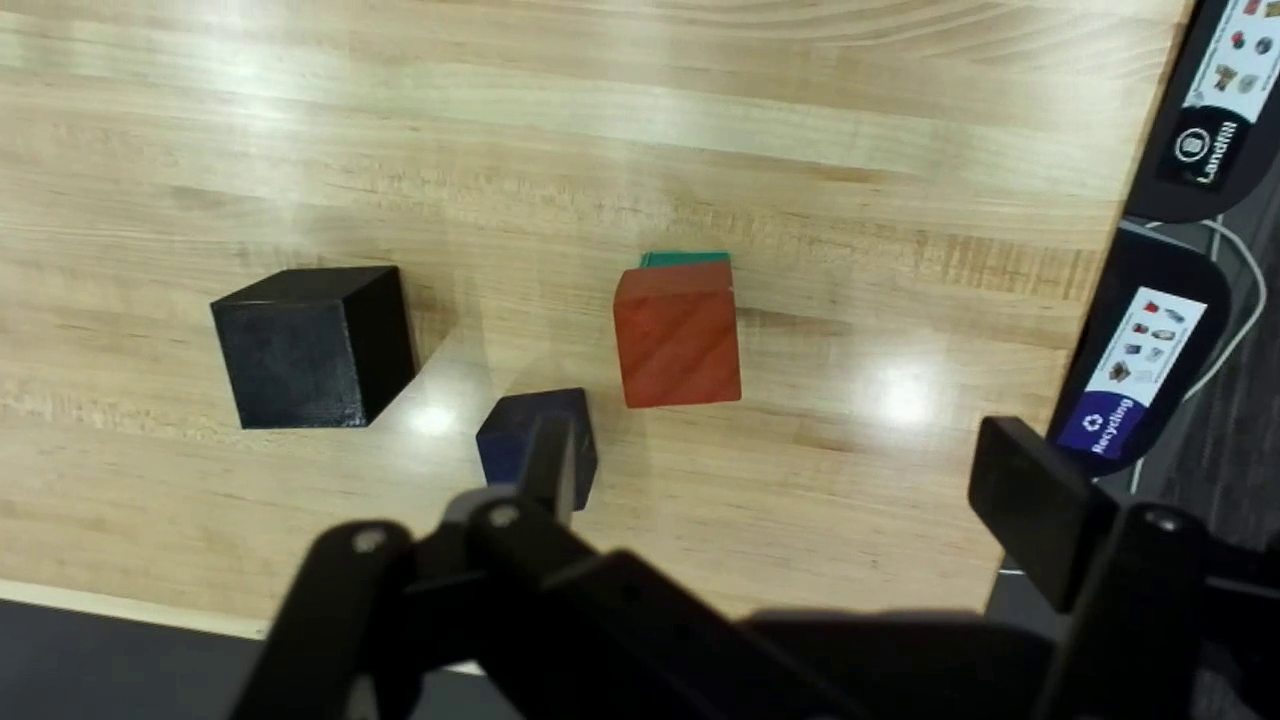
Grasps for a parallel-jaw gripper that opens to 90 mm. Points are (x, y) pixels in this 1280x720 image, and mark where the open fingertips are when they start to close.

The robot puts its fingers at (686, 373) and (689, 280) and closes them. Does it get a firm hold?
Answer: No

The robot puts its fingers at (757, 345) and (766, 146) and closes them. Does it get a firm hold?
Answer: No

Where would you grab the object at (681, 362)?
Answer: [[601, 333], [761, 322]]

